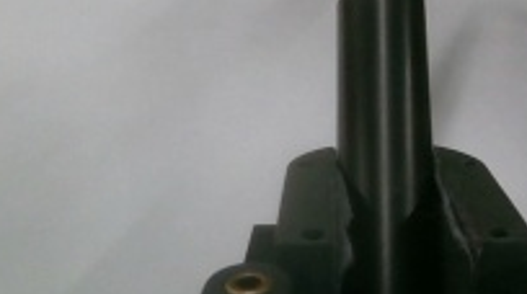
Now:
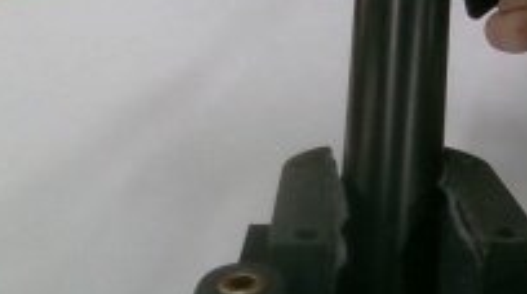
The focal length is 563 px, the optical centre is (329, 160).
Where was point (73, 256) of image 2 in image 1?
[158, 66]
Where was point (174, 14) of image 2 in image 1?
out of view
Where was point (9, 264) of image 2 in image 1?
[103, 64]
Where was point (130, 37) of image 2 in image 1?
out of view
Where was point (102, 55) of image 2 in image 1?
out of view
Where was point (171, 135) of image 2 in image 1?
out of view
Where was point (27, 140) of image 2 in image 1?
out of view
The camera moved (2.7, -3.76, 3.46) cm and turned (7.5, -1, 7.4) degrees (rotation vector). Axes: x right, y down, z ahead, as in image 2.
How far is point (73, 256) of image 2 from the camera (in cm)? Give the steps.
Match in image 1: (158, 66)
Lens distortion: small
With the camera's turn undone = (158, 66) rotated by (-7.5, 1, -7.4) degrees = (165, 162)
Disparity in y = 162 - 256 = -94 px
Pixels from centre = 162 - 160 = 2 px
Depth = (focal length × move down - pixels from centre × move ahead) / disparity = (563 × (-3.76) - 2 × 3.46) / (-94) = (-2116.88 - 6.92) / (-94) = -2123.8 / (-94) = 22.6 cm
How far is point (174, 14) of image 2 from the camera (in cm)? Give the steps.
Match in image 1: out of view, so can't triangulate
Depth ≈ 42.8 cm
